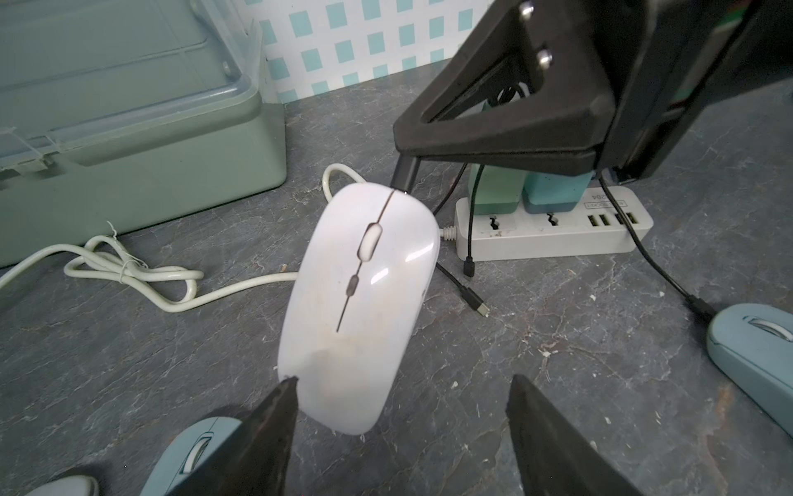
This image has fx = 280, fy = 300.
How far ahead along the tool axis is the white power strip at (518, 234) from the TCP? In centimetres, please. About 14.6 centimetres along the axis.
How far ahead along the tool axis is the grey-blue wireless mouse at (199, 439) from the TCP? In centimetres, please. About 4.0 centimetres along the axis.
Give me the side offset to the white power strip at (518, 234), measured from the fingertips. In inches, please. Maybe 3.9 inches to the right.
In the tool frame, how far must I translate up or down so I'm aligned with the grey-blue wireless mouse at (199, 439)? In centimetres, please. Move the gripper 9.6 centimetres down.
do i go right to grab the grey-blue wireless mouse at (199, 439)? No.
